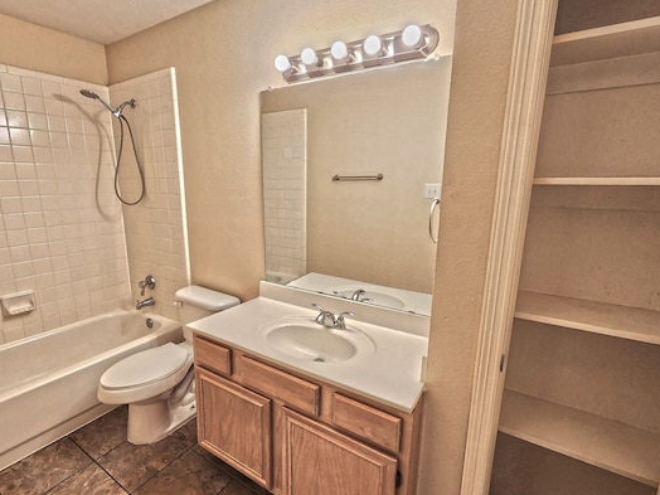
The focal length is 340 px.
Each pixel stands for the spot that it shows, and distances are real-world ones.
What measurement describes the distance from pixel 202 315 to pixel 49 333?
115cm

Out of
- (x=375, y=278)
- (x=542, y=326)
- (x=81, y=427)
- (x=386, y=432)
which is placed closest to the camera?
(x=386, y=432)

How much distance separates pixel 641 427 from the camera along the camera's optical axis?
1.20 m

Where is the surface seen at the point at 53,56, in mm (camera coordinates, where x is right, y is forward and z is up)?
(-1789, 2103, 1232)

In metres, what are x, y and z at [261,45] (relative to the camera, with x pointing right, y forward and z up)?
(-0.35, 1.69, 1.00)

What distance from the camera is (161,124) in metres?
2.13

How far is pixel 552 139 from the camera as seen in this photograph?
3.91 feet

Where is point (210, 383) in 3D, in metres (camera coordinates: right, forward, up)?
(-0.54, 1.48, -0.61)

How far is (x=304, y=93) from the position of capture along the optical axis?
1.63 metres

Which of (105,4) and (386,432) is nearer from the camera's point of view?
(386,432)

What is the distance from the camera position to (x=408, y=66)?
1.38 m

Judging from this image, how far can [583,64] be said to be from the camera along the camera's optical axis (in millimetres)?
1111

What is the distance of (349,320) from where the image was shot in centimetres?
158

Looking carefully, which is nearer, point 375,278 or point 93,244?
point 375,278

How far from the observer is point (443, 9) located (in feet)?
4.22

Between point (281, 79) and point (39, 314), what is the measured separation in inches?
87.3

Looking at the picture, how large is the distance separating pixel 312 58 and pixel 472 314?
1.21m

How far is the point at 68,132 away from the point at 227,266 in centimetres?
146

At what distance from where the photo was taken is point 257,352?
1.29 m

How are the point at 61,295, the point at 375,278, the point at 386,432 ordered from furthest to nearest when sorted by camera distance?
1. the point at 61,295
2. the point at 375,278
3. the point at 386,432

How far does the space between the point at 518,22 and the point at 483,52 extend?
0.29ft

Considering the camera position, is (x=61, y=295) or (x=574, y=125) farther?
(x=61, y=295)

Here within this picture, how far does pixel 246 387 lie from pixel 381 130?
1210 millimetres
